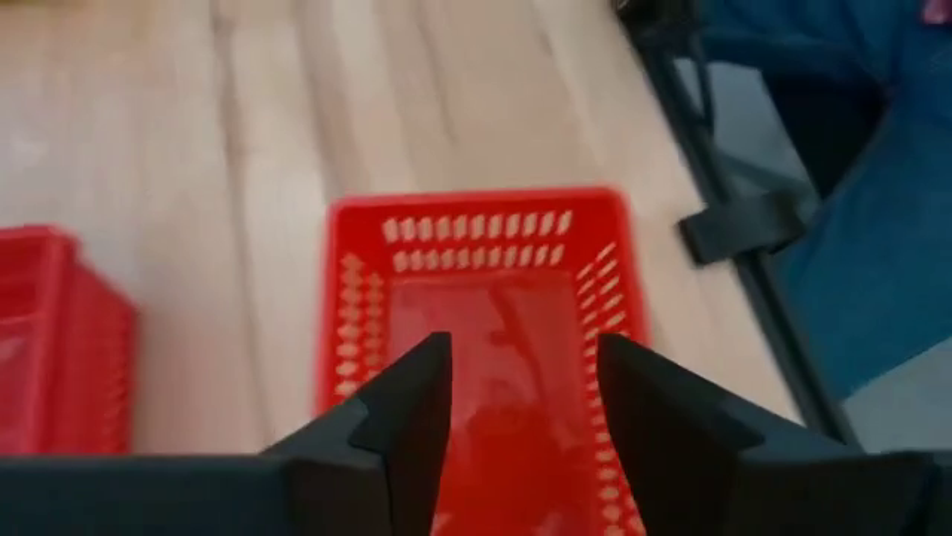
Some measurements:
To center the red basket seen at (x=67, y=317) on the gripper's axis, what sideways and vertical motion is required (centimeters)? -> 16.7 cm left / 2.3 cm down.
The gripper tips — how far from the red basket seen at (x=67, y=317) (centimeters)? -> 18.2 cm.
